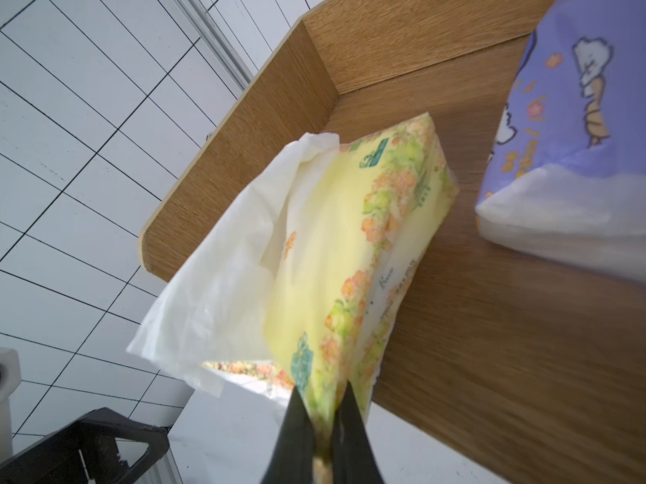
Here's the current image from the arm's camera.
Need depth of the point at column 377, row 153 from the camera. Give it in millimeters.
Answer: 105 millimeters.
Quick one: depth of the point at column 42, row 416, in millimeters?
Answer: It's about 506 millimeters away.
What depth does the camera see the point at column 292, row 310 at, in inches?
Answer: Estimated at 3.8 inches.
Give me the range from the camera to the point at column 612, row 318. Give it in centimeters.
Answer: The point at column 612, row 318 sits about 9.7 centimeters away.
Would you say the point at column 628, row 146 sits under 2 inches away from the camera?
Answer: No.
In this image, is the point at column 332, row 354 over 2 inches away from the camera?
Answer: Yes.
